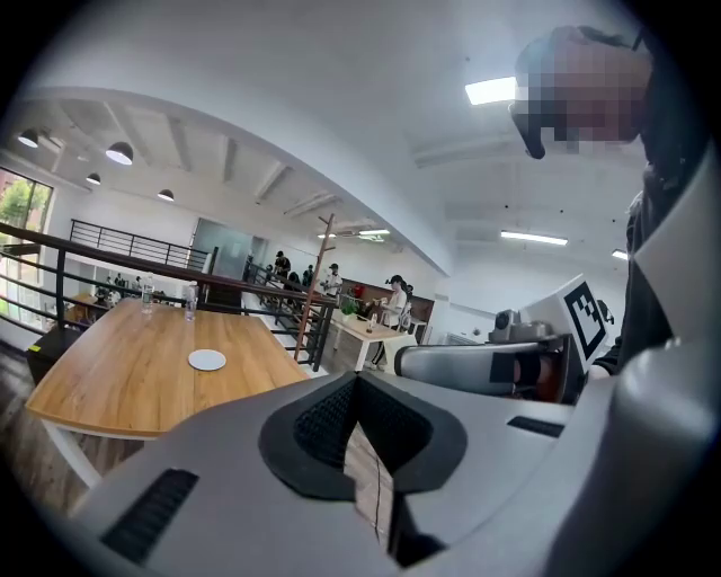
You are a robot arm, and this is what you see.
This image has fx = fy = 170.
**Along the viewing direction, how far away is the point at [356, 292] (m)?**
Roughly 6.196 m

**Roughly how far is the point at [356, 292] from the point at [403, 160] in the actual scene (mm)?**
Roughly 4636 mm

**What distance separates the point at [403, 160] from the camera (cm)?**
Roughly 206.4 cm

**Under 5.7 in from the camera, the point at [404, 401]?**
Yes

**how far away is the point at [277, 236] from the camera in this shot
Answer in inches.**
Roughly 226.0 in

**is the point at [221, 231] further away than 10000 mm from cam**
No

